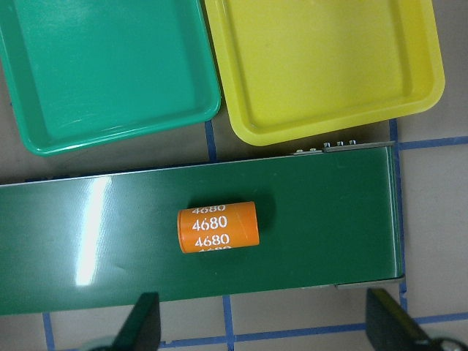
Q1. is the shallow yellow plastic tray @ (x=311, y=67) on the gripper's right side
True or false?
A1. true

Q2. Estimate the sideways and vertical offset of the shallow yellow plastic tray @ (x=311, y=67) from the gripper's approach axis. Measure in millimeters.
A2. right by 83 mm, up by 164 mm

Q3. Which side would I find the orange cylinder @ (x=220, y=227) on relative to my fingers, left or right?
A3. left

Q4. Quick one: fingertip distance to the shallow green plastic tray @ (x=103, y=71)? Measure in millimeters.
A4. roughly 377 mm

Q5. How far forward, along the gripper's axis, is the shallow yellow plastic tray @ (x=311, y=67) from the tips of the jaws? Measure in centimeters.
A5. roughly 29.2 cm

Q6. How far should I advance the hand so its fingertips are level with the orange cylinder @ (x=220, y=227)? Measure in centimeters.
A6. roughly 18.4 cm

